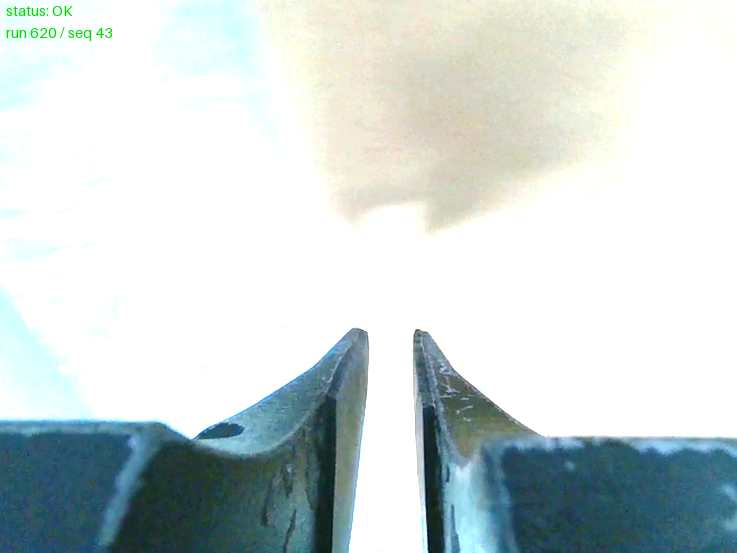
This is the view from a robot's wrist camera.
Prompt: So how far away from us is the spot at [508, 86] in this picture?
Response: 14 centimeters

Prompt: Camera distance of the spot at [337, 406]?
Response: 10 centimeters

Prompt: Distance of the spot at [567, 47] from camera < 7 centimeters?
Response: no

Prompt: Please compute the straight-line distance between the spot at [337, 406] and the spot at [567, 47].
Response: 12 centimeters

